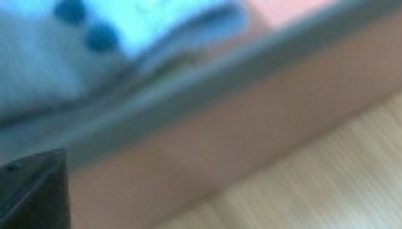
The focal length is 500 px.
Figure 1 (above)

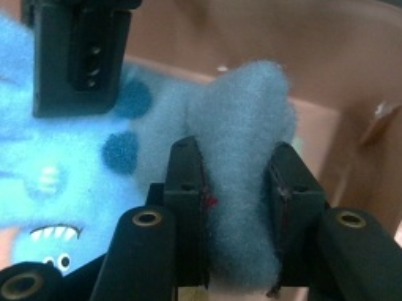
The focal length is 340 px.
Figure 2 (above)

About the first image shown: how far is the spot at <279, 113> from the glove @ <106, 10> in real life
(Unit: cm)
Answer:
~7.9 cm.
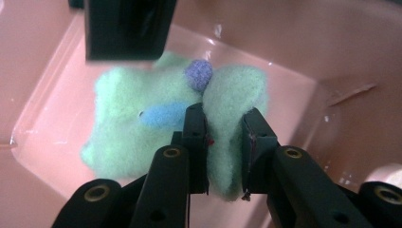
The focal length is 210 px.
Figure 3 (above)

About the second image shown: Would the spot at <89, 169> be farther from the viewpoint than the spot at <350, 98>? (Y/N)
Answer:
N.
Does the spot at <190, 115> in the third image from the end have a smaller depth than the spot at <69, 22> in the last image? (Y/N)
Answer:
Y.
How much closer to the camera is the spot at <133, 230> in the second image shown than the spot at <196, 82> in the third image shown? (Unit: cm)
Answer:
3.3 cm.
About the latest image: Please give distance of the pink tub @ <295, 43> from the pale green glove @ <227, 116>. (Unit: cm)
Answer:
~7.2 cm.
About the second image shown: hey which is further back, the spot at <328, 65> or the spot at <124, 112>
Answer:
The spot at <328, 65>.
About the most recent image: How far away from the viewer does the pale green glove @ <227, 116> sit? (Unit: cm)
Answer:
~8.7 cm.
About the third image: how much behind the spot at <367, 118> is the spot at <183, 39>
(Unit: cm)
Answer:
~6.2 cm.
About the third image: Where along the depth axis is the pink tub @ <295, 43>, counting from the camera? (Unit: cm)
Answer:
~12.3 cm.
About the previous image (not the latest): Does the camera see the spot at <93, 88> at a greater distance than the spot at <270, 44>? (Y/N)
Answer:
N.
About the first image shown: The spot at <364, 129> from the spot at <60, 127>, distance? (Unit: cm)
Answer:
~14.2 cm.
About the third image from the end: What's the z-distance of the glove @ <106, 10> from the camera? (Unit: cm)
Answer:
~19.9 cm.
